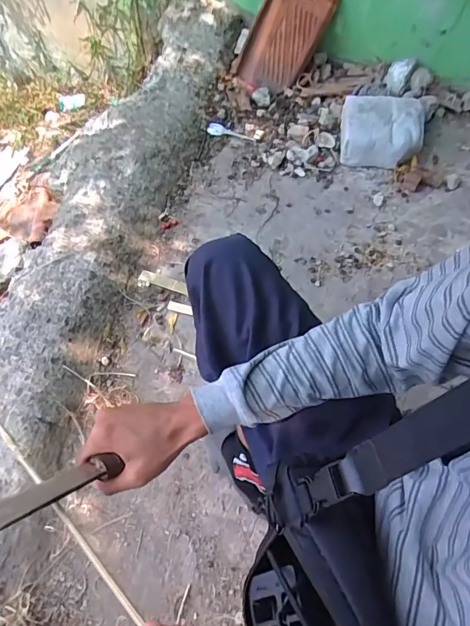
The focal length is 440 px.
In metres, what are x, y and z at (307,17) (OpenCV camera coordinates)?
(0.224, -0.933, 1.449)

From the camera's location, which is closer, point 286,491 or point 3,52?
point 286,491

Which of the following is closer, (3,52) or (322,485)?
(322,485)

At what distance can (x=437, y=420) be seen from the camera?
1.024 feet

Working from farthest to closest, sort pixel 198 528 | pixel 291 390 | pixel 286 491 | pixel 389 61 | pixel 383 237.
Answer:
1. pixel 389 61
2. pixel 383 237
3. pixel 198 528
4. pixel 291 390
5. pixel 286 491

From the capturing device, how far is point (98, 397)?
0.948 m

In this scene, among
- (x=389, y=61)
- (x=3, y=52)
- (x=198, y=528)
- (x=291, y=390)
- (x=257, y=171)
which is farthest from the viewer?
(x=3, y=52)

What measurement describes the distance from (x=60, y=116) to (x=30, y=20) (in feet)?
1.554

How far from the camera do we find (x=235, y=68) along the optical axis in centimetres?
160.2

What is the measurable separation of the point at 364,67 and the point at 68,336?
1.362m

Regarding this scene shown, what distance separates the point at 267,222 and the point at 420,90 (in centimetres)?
70.3

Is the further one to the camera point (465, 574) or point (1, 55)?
point (1, 55)

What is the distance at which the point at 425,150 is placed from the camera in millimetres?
1403

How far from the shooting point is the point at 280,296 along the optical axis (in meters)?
0.581

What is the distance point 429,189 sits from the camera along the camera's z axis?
4.402ft

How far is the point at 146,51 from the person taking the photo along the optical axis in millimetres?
1820

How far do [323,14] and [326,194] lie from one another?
0.617 metres

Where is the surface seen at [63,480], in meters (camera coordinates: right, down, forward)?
(-0.163, 0.159, 0.399)

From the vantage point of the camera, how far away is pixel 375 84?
1502mm

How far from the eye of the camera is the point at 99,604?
0.775 metres

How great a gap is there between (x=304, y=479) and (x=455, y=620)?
6.77 inches

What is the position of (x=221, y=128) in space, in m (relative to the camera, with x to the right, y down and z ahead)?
(-0.049, -0.595, 1.445)

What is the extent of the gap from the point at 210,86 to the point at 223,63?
0.453 ft
